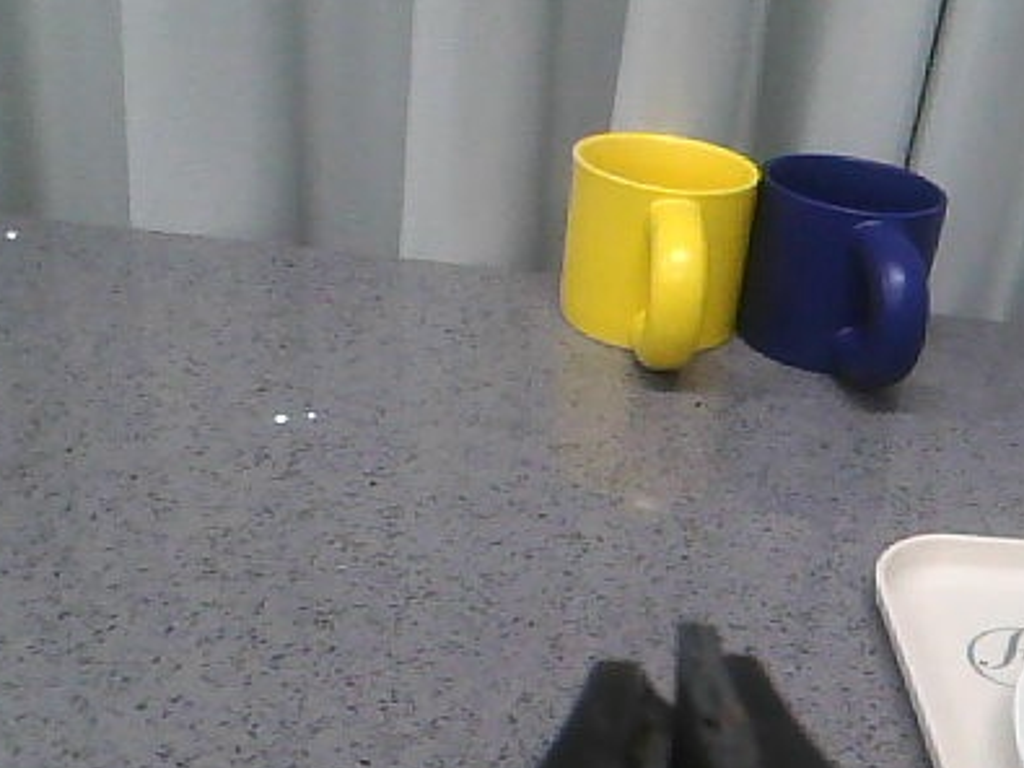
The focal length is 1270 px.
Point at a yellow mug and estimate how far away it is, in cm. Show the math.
Position in the image: (657, 201)
Edge pixels: (570, 236), (741, 265)
Size in the image = √((741 − 570)² + (265 − 236)²) = 173 px
Actual size ≈ 8.1 cm
Depth = focal length × actual size / size in the image = 1270 × 8.1 / 173 = 59.5 cm
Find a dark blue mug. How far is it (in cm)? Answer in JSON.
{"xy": [849, 227], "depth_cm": 56.3}
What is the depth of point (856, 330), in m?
0.577
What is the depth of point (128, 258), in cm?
61.7
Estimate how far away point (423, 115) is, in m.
0.630
